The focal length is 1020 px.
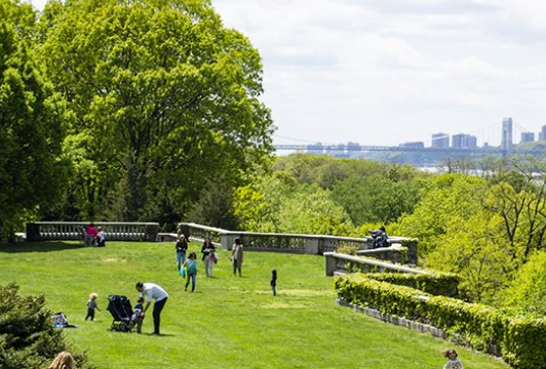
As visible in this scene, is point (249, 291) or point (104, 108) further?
point (104, 108)

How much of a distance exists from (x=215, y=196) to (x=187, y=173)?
5567 mm

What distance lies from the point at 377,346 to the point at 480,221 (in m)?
34.7

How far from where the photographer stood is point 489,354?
29.4 metres

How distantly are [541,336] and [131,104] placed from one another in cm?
3859

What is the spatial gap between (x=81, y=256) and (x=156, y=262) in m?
3.70

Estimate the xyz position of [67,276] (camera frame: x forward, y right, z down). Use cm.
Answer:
(3859, -764, 344)

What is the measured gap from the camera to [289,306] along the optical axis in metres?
35.3

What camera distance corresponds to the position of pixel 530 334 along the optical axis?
1079 inches

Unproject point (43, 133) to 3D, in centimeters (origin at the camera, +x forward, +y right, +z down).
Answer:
(5092, -1113, -245)

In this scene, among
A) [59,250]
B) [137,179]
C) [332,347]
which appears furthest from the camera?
[137,179]

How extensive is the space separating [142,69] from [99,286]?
26.9 meters

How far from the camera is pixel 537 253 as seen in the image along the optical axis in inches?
2137

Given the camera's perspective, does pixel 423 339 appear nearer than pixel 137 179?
Yes

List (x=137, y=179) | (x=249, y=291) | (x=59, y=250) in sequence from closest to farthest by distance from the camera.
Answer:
1. (x=249, y=291)
2. (x=59, y=250)
3. (x=137, y=179)

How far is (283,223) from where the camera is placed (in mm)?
79152

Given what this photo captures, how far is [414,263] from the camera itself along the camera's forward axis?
50700 mm

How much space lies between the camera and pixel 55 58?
62.9 m

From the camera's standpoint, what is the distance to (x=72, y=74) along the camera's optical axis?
62.9 metres

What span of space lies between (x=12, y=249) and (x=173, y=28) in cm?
1981

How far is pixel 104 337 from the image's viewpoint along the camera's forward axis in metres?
26.2

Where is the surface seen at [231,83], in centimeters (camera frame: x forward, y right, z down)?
(6221, -247, -608)

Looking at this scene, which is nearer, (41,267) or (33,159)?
(41,267)
